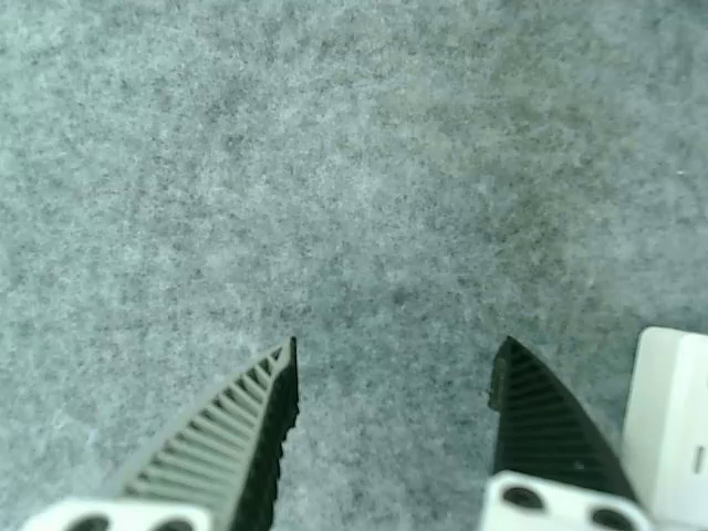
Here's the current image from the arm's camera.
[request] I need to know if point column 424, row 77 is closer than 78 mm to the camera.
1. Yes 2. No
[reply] 2. No
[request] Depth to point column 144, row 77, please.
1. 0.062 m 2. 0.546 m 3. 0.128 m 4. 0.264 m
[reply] 3. 0.128 m
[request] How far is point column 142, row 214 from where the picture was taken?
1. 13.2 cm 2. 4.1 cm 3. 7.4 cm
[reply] 1. 13.2 cm
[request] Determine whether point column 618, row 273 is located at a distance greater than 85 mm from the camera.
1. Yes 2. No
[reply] 1. Yes
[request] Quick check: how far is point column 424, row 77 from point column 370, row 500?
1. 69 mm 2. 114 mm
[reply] 2. 114 mm
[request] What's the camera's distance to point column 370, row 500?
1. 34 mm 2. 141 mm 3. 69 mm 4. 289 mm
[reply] 2. 141 mm
